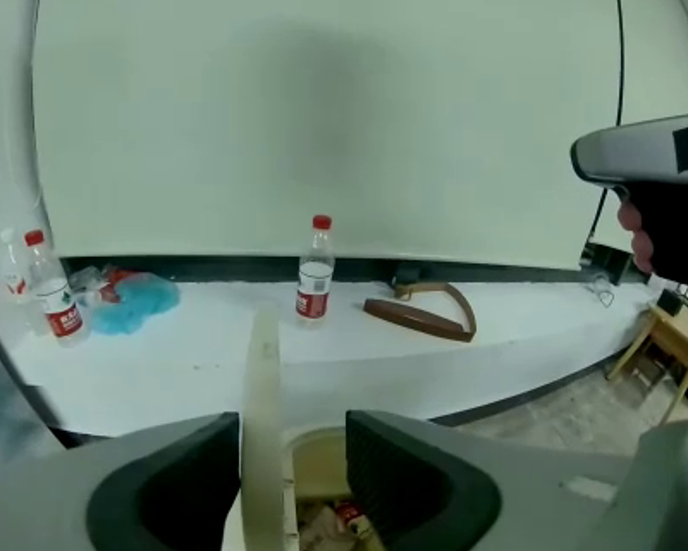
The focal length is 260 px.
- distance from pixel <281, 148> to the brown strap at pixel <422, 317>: 46.3 cm
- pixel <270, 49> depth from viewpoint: 37.2 cm
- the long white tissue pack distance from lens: no long white tissue pack in view
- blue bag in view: YES
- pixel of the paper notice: not found
